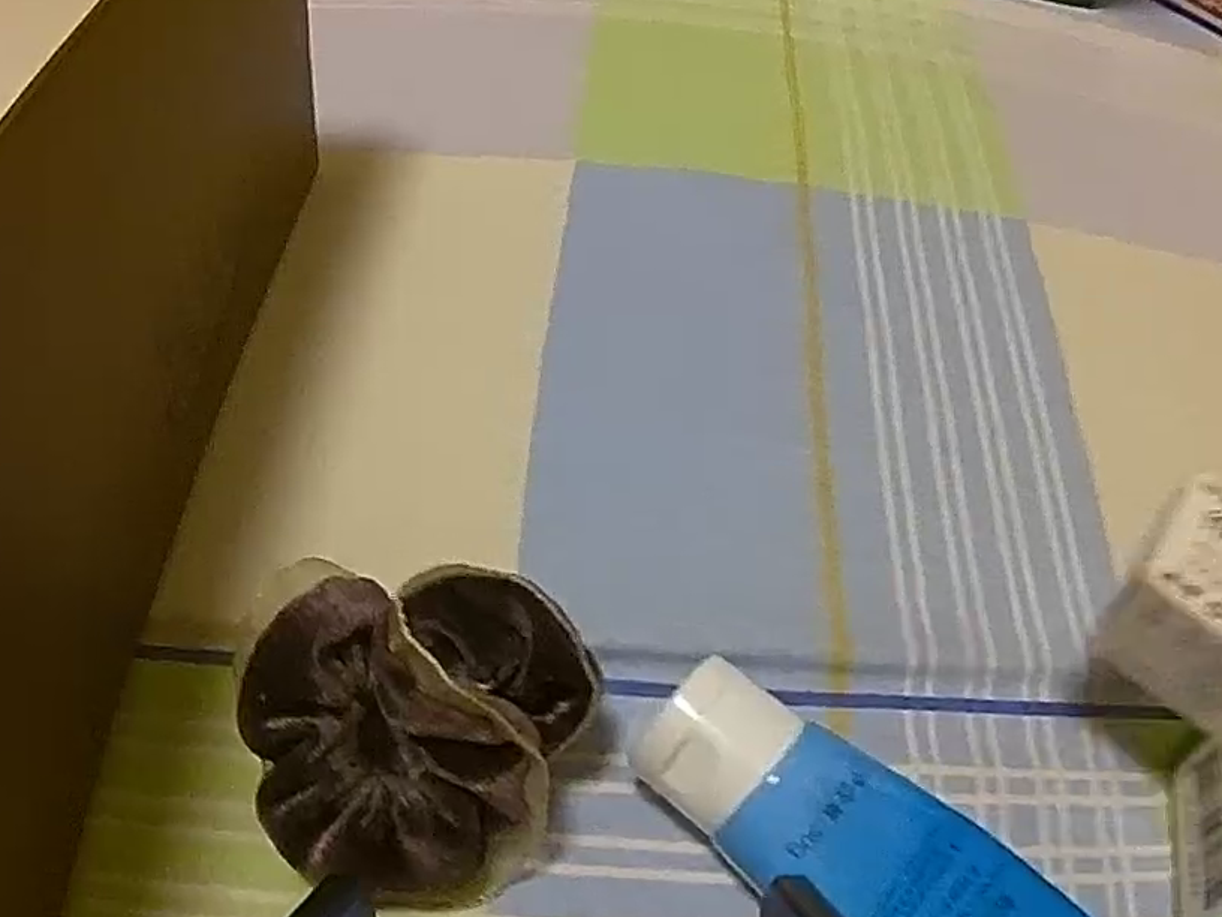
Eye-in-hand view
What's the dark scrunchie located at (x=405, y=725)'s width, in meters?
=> 0.057 meters
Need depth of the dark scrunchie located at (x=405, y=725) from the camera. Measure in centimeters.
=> 17.7 centimeters
